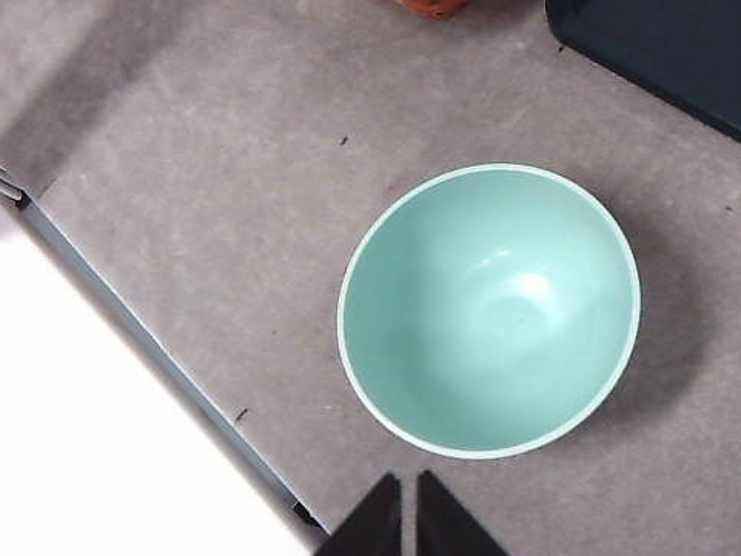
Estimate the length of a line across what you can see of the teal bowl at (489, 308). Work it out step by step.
Actual size: about 11.6 cm
Edges: (489, 167), (489, 456)
Apparent size = 456 - 167 = 289 px
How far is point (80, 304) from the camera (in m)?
0.407
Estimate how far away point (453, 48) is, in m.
0.372
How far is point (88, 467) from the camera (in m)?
0.373
